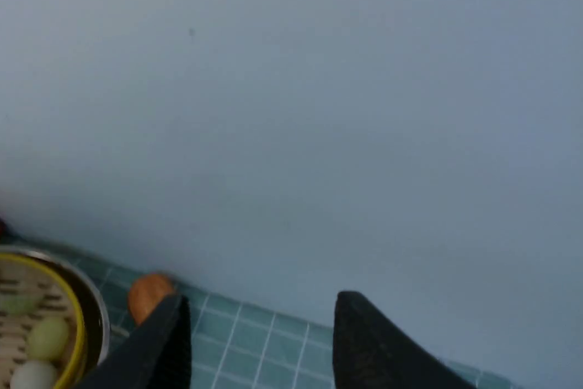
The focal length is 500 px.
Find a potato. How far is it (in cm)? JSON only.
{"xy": [147, 292], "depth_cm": 63.0}
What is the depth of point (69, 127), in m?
0.535
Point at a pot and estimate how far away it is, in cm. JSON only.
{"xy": [97, 314], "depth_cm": 58.3}
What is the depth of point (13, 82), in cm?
50.6
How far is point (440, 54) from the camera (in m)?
0.365
